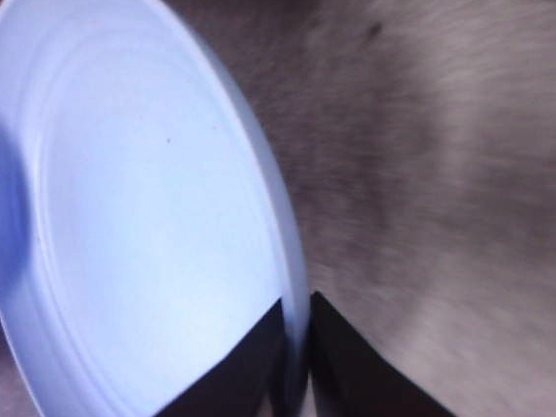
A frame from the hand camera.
Input: How far does the camera sit from the point at (412,205)?
Output: Roughly 15.0 cm
Input: How far is the point at (438,55) located from the point at (412,205)?
Output: Roughly 5.0 cm
Input: What's the distance to the point at (180,145) from the camera position?
Output: Roughly 14.9 cm
Input: Nearer to camera: the point at (227,107), or the point at (459,323)?
Output: The point at (227,107)
Input: distance from the point at (180,145) to the point at (450,287)?
Output: Roughly 10.2 cm
Input: What's the camera depth reading for the point at (516,339)?
Output: Roughly 13.8 cm
Input: Would you say the point at (450,287) sits under 20 cm away from the camera?
Output: Yes
